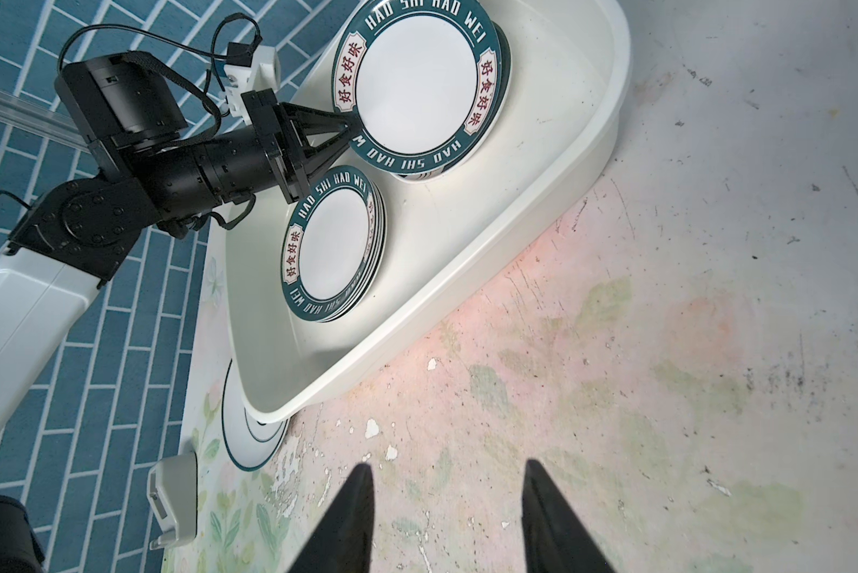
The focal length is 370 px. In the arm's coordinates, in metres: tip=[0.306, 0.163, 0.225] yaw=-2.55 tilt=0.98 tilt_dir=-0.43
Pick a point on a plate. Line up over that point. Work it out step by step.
Plate: pixel (419, 57)
Going straight down, the gripper lands at: (622, 427)
Gap right in the picture ≈ -0.125 m
Gap up in the picture ≈ 0.327 m
Picture right, in the arm's axes = (cos(yaw), sin(yaw)) = (cos(-2.55), sin(-2.55)) = (-0.830, -0.558)
Picture up, in the arm's axes = (-sin(yaw), cos(yaw)) = (0.558, -0.830)
Move = gap right · picture right + gap up · picture up = -0.125 · (-0.830, -0.558) + 0.327 · (0.558, -0.830) = (0.286, -0.202) m
New position = tip + move = (0.306, 0.163) + (0.286, -0.202) = (0.592, -0.039) m
Distance to move = √(0.286² + (-0.202)²) = 0.350 m
Lined up before the move (within 0.02 m)? 0.350 ≥ 0.02, so no
